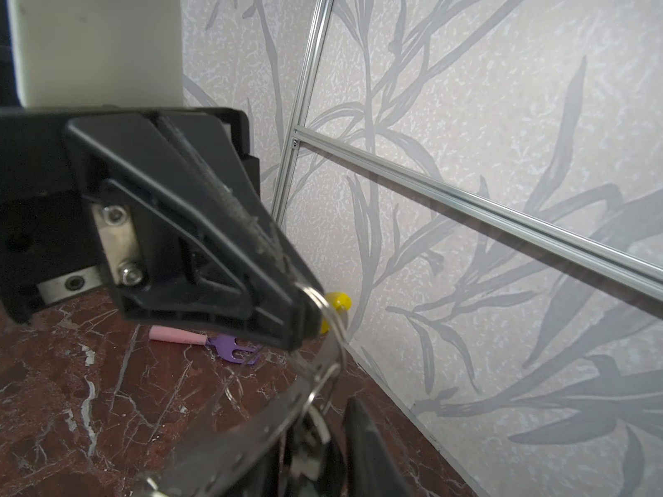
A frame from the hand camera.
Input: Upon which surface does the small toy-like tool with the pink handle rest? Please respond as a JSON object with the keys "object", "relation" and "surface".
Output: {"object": "small tool with a pink handle", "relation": "on", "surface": "reddish-brown marble-patterned surface"}
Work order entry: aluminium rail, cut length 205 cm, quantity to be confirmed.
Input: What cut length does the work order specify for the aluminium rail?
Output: The work order specifies a cut length of 205 cm.
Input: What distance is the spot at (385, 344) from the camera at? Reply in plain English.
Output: Roughly 636 mm from the viewpoint.
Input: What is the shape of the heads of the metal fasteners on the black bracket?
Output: The heads of the fasteners are round.
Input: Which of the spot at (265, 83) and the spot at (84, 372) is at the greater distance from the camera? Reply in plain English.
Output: The spot at (265, 83), it's more distant.
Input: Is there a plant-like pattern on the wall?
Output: Yes, there is.
